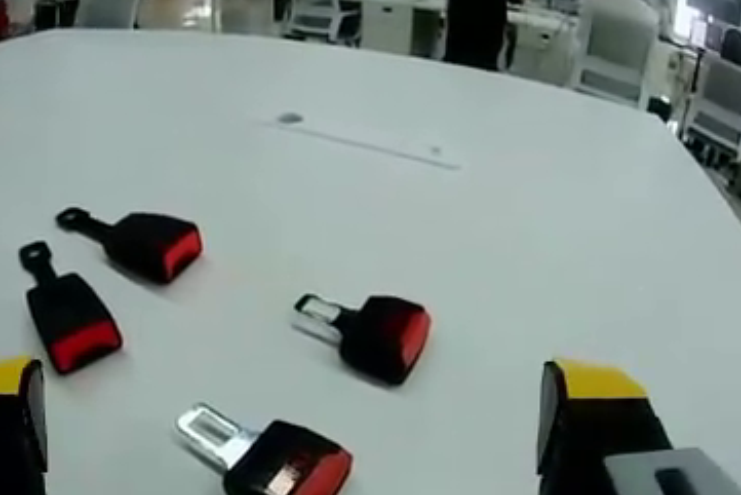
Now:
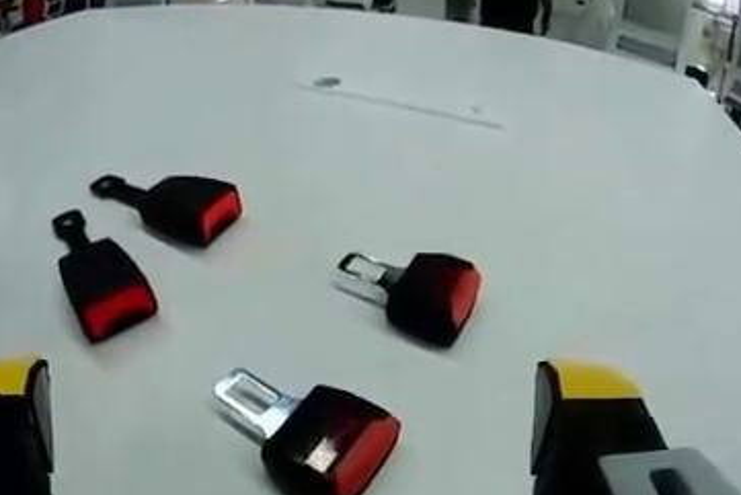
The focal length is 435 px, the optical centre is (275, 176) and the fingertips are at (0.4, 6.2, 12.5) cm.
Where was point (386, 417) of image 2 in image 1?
[339, 451]
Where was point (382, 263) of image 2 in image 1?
[337, 305]
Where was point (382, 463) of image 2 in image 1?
[336, 493]
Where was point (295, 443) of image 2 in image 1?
[255, 473]
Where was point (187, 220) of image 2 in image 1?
[150, 257]
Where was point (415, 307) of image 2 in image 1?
[368, 346]
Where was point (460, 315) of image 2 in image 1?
[410, 355]
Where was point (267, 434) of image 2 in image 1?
[228, 465]
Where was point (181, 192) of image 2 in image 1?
[145, 228]
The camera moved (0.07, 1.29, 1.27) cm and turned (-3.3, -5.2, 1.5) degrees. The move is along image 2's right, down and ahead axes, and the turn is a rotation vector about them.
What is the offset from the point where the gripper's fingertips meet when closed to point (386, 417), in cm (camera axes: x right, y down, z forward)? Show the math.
Match in image 1: (339, 451)
Lens distortion: too large to triangulate
Depth by eye ≈ 16.4 cm
Right of the camera ≈ 4.8 cm
Down from the camera ≈ 10.5 cm
From the fingertips = (right, down, depth) − fingertips = (4.8, 10.5, 16.4) − (0.4, 6.2, 12.5) = (4.4, 4.3, 3.9) cm
Between the fingers? no
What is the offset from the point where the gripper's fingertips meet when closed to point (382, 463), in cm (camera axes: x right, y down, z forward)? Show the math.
Match in image 1: (336, 493)
Lens distortion: too large to triangulate
Depth by eye ≈ 16.0 cm
Right of the camera ≈ 4.8 cm
Down from the camera ≈ 12.9 cm
From the fingertips = (right, down, depth) − fingertips = (4.8, 12.9, 16.0) − (0.4, 6.2, 12.5) = (4.4, 6.7, 3.5) cm
Between the fingers? no
